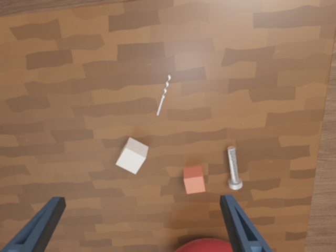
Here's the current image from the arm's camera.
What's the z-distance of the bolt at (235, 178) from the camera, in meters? 0.434 meters
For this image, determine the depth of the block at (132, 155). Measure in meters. 0.405 meters
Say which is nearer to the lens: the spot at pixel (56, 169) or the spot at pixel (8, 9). the spot at pixel (56, 169)
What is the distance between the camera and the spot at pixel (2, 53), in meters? 0.384 meters
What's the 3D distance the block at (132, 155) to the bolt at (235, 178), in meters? 0.171 meters
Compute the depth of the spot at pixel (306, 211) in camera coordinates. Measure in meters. 0.476 meters
